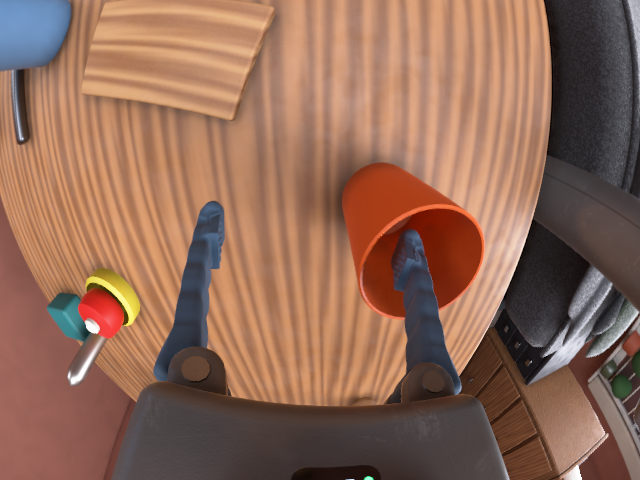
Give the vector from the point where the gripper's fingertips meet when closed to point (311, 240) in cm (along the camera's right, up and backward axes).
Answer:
(-0.4, -0.5, -11.0)

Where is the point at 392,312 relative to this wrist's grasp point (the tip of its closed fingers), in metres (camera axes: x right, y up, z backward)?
(0.059, -0.058, 0.003)

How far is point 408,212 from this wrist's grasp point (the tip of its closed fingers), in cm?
7.2

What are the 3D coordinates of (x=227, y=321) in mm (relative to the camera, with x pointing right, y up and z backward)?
(-142, -125, -352)

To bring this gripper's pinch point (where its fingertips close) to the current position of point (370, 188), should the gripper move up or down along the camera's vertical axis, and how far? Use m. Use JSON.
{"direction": "up", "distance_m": 0.035}

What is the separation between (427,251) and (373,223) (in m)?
0.099

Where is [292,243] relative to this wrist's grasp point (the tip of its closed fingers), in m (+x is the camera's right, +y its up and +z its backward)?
(-0.026, -0.009, -0.111)

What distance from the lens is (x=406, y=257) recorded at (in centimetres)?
14.5

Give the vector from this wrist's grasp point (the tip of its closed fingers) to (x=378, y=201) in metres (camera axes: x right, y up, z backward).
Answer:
(0.045, 0.021, 0.014)

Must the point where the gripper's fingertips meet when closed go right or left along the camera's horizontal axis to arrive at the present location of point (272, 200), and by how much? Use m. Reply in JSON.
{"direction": "left", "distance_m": 0.045}

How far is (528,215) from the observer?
27.7cm

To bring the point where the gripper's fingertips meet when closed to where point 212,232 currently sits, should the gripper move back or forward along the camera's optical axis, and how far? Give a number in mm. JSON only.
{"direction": "back", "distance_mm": 46}

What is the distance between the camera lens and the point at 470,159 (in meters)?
0.241

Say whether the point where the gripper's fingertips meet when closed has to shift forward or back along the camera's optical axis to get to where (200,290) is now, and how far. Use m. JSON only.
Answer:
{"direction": "back", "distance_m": 0.081}

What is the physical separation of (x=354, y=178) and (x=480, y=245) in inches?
5.26

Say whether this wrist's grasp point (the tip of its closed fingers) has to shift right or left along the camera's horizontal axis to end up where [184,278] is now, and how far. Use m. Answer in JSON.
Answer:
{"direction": "left", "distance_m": 0.053}

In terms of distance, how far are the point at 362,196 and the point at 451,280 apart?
0.321ft

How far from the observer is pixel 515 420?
0.974m

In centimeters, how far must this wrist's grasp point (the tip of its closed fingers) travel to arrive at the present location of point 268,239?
12.0

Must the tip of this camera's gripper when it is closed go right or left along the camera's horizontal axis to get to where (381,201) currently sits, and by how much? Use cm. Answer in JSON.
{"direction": "right", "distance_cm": 4.6}
